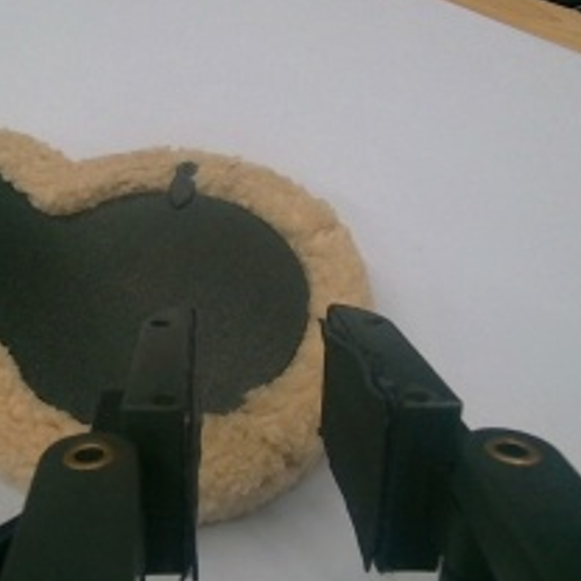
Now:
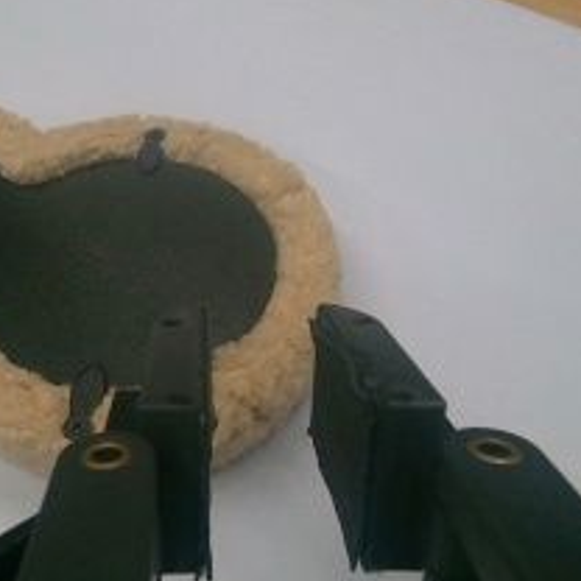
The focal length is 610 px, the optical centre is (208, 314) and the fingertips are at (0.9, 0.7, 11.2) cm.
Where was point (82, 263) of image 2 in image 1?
[113, 299]
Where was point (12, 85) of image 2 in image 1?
[45, 114]
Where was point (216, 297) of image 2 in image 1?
[247, 338]
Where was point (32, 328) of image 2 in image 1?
[61, 364]
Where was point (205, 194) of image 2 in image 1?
[237, 230]
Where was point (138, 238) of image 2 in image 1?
[169, 274]
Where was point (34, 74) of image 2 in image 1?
[65, 101]
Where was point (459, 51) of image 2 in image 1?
[486, 86]
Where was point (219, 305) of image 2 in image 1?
[250, 347]
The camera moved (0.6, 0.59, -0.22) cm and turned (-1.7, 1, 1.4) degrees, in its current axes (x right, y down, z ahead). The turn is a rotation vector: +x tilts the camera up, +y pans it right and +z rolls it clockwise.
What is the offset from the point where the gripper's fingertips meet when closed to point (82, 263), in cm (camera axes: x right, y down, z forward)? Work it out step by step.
Same point in image 1: (113, 299)
Lens distortion: small
Without the rotation = (113, 299) rotated by (1.7, -1, -1.4) degrees = (101, 283)
Parallax in y = 283 − 263 = 20 px
Pixels from centre = 283 − 314 = -31 px
Depth = (focal length × move down − pixels from centre × move ahead) ÷ parallax = (610 × 0.59 − (-31) × (-0.22)) ÷ 20 = (359.9 − 6.82) ÷ 20 = 353.08 ÷ 20 = 17.7 cm
Right of the camera = (x − centre x) × depth ÷ focal length = (82 − 208) × 17.7 ÷ 610 = -3.7 cm
Down from the camera = (y − centre y) × depth ÷ focal length = (263 − 314) × 17.7 ÷ 610 = -1.5 cm
From the fingertips = (right, down, depth) − fingertips = (-3.7, -1.5, 17.7) − (0.9, 0.7, 11.2) = (-4.6, -2.2, 6.5) cm
Between the fingers? no
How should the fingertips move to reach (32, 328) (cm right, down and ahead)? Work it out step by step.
Same point in image 1: (61, 364)
Lens distortion: small
Without the rotation = (61, 364) rotated by (1.7, -1, -1.4) degrees = (51, 350)
Parallax in y = 350 − 328 = 22 px
Pixels from centre = 350 − 314 = 36 px
Depth = (focal length × move down − pixels from centre × move ahead) ÷ parallax = (610 × 0.59 − 36 × (-0.22)) ÷ 22 = (359.9 − (-7.92)) ÷ 22 = 367.82 ÷ 22 = 16.7 cm
Right of the camera = (x − centre x) × depth ÷ focal length = (32 − 208) × 16.7 ÷ 610 = -4.8 cm
Down from the camera = (y − centre y) × depth ÷ focal length = (328 − 314) × 16.7 ÷ 610 = 0.4 cm
From the fingertips = (right, down, depth) − fingertips = (-4.8, 0.4, 16.7) − (0.9, 0.7, 11.2) = (-5.7, -0.3, 5.5) cm
Between the fingers? no
